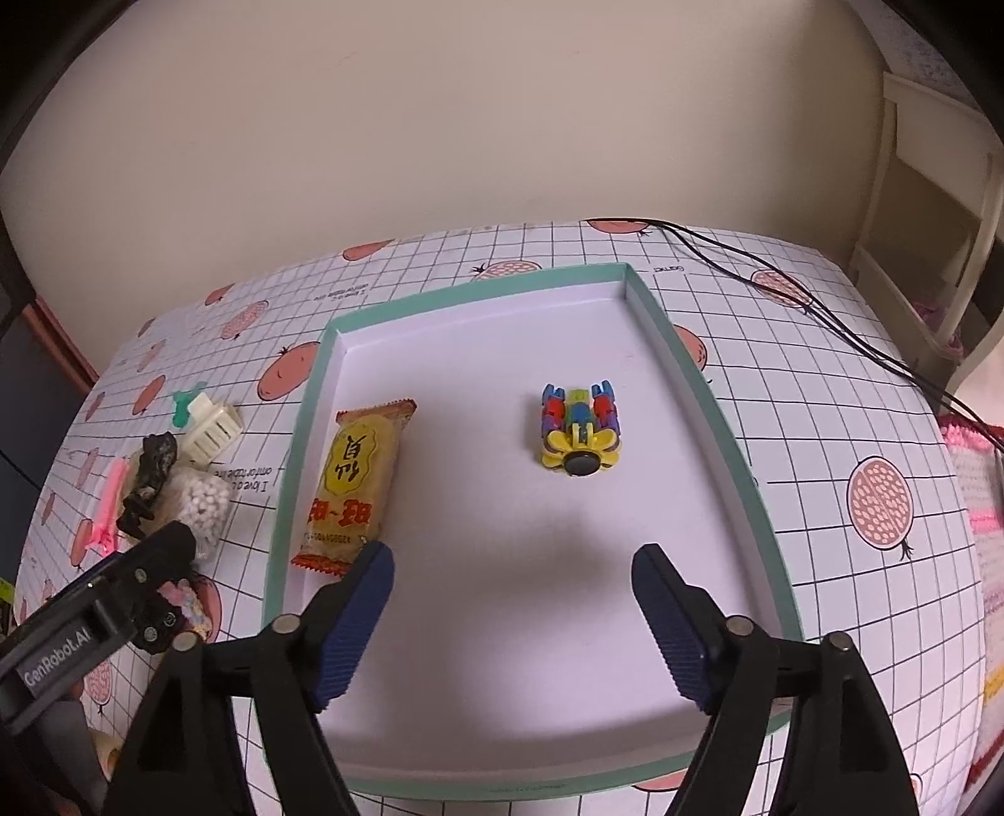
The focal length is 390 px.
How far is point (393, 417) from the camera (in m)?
0.20
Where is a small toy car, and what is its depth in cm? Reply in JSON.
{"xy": [580, 434], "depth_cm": 16.4}
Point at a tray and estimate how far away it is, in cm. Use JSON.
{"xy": [514, 673], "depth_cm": 14.4}
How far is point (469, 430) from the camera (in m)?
0.22
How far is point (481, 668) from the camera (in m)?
0.15
